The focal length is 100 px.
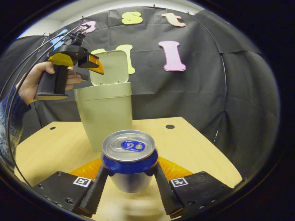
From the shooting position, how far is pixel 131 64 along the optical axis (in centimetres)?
65.0

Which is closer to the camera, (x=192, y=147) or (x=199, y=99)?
(x=192, y=147)

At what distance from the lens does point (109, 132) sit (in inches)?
13.00

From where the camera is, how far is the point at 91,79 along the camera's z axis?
41.9 cm

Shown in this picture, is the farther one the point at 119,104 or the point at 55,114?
the point at 55,114

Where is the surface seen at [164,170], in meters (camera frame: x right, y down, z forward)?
(0.021, 0.073, 0.088)

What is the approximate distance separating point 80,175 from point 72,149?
409 millimetres

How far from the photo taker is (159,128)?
22.33 inches

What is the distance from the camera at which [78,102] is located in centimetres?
27.1

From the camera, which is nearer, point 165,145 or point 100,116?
point 100,116

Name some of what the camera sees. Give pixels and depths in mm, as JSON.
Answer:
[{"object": "wooden table", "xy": [196, 147], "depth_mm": 371}, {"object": "pale green bin", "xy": [106, 116], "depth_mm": 304}]

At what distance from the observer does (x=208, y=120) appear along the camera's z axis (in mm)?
740

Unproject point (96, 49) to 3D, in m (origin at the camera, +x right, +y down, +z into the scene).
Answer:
(-0.393, -0.596, 0.591)

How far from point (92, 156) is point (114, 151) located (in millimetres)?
341

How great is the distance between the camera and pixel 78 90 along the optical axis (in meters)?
0.254

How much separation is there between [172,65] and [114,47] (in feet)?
1.563

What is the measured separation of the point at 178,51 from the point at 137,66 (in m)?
0.352

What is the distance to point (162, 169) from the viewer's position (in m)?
0.090
